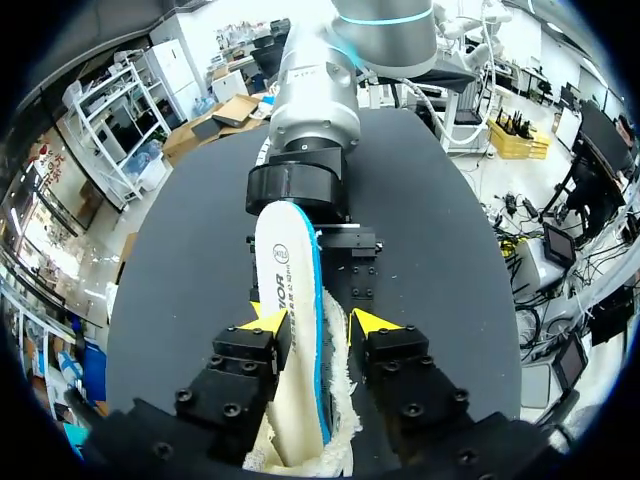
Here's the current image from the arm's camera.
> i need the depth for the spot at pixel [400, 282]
Approximately 21.4 cm
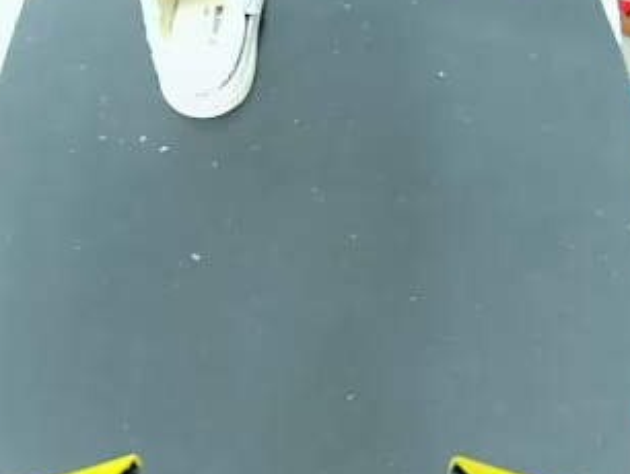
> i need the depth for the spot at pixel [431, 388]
Approximately 31.8 cm
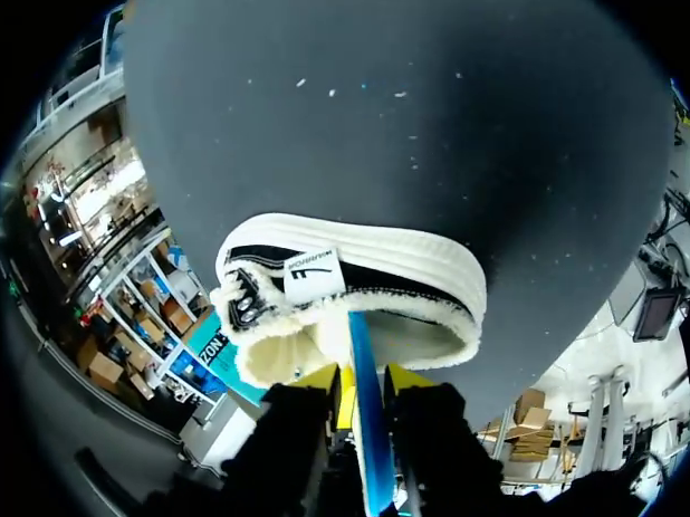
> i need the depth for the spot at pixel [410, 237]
Approximately 13.3 cm
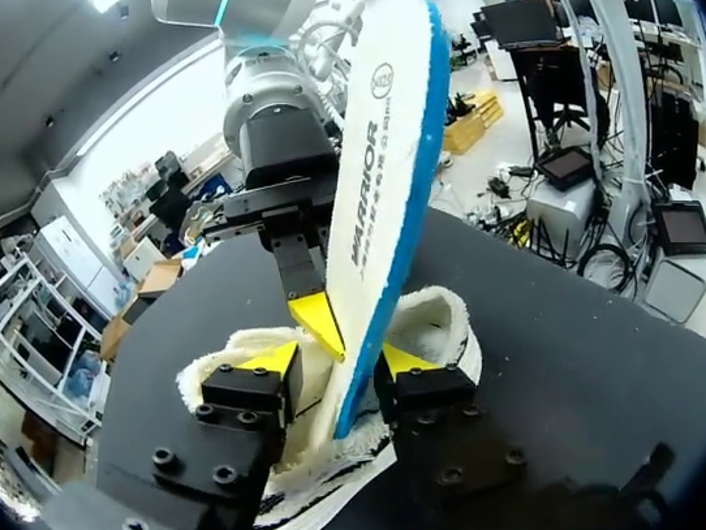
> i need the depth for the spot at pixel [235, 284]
Approximately 40.7 cm
